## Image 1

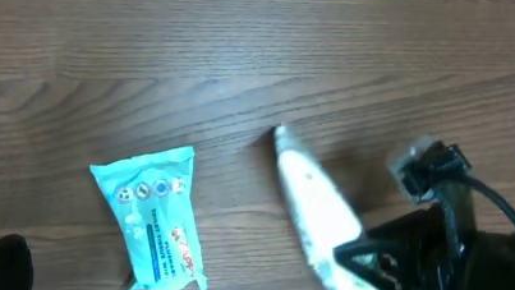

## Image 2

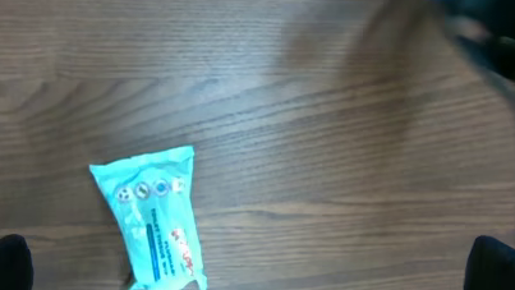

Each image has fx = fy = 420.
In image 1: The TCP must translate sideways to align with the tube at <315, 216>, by 2.5 inches to the right.
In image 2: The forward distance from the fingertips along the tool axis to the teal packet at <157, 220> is 7.8 inches.
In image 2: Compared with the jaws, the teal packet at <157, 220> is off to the left.
